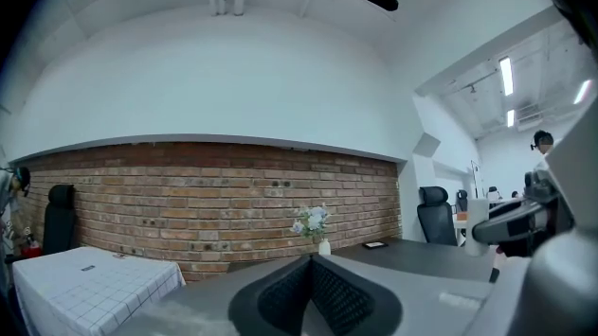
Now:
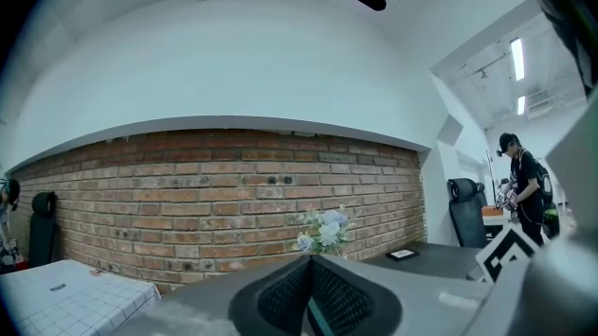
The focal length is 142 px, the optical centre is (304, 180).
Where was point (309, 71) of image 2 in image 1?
[306, 100]
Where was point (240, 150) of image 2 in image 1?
[252, 160]
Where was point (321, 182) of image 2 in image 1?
[312, 186]
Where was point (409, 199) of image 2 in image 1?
[385, 202]
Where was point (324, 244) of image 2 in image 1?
[311, 229]
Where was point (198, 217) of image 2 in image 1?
[219, 209]
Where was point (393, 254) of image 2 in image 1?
[367, 244]
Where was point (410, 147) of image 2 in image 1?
[388, 159]
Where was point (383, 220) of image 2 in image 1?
[360, 217]
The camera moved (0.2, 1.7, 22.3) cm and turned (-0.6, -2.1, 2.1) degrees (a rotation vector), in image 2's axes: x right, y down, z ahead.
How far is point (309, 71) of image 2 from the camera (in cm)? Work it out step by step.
In image 1: (306, 100)
Lens distortion: too large to triangulate
Depth ≈ 59.2 cm
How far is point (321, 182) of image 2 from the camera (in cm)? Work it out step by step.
In image 1: (312, 186)
Lens distortion: small
Without the rotation = (312, 186) rotated by (0.6, 2.1, -2.1) degrees = (317, 184)
Parallax in x = 317 - 321 = -4 px, too small to triangulate
Depth ≈ 67.3 cm
